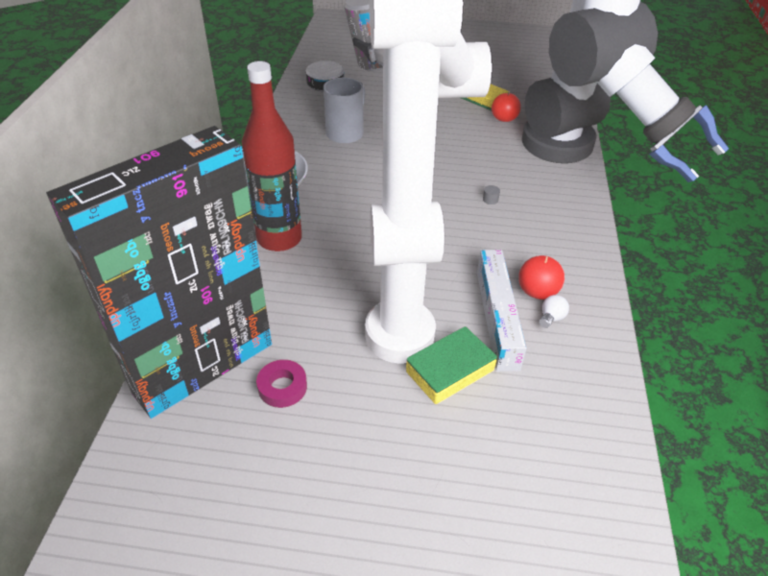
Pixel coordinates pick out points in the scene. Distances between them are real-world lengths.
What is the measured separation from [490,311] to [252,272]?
344 millimetres

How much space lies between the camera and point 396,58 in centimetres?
64.8

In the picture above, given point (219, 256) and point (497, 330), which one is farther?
point (497, 330)

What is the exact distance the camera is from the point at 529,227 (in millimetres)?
1128

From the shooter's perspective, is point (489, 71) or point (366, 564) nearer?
point (366, 564)

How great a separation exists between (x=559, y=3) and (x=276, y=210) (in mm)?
1097

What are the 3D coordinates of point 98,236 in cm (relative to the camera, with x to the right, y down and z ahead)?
(-27.9, -5.0, 63.8)

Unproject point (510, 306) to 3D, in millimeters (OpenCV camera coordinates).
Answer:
(178, 26, 923)

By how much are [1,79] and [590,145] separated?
2631 millimetres

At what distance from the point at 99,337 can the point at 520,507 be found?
1.081 meters

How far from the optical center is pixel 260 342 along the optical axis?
2.977 ft

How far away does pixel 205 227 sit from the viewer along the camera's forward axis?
0.725 metres

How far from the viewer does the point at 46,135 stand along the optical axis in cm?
120.3

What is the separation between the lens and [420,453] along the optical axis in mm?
811

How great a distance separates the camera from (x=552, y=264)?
38.20 inches

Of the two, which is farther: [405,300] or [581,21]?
[581,21]

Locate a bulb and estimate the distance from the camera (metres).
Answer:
(553, 310), 0.947 metres

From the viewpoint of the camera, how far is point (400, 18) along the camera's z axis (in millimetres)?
611
